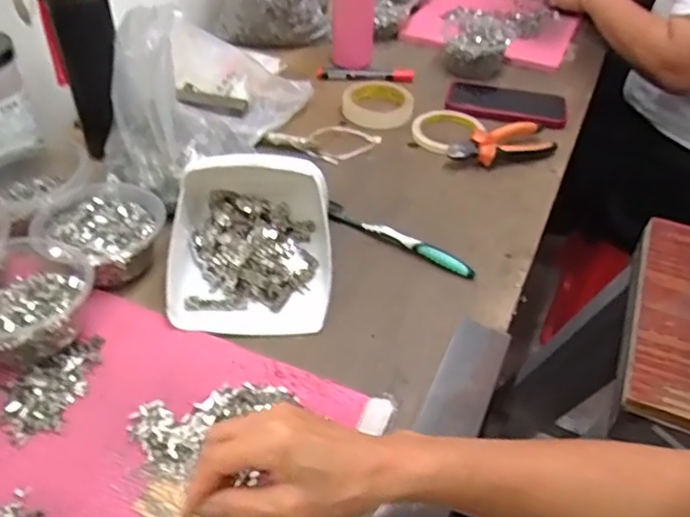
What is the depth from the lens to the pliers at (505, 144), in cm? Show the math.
Edges: (451, 159), (546, 140)
Physical size across the view ≈ 12.3 cm
Size in pixels = √((546 − 451)² + (159 − 140)²) = 97 px
Focal length ≈ 620 px
Depth = focal length × physical size ÷ size in pixels = 620 × 12.3 ÷ 97 = 78.6 cm
